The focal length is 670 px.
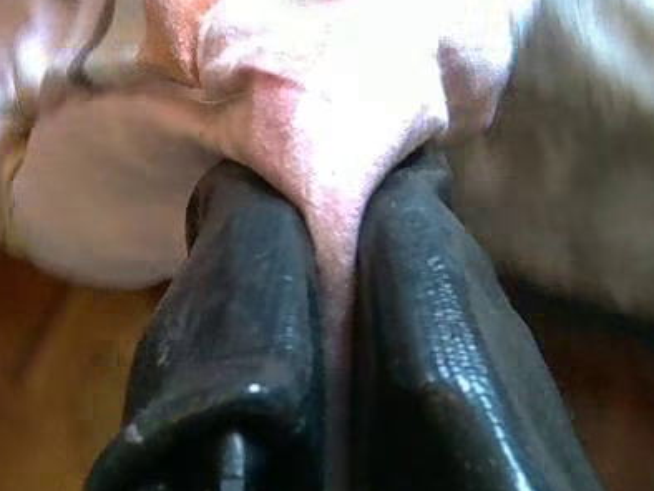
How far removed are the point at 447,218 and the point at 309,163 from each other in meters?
0.015

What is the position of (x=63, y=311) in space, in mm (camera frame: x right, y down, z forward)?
(-342, 85, 841)

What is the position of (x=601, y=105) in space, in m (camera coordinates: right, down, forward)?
(0.159, -0.082, 0.389)

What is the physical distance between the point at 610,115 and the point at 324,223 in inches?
14.65

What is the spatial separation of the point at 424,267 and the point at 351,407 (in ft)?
0.051

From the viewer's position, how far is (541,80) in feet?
1.280

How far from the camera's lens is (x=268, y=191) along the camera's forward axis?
0.068 m

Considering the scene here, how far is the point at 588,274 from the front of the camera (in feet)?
1.715

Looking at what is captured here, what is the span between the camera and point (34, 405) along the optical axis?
32.28 inches

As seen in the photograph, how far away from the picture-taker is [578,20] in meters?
0.381

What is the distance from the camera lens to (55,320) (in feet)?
2.751

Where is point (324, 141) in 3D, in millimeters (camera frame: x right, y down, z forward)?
(-1, -11, 69)

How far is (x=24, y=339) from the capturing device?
2.734 ft

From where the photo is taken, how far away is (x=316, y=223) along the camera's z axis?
0.214 feet

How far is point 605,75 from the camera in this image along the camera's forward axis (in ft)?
1.256

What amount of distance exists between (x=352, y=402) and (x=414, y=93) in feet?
0.118
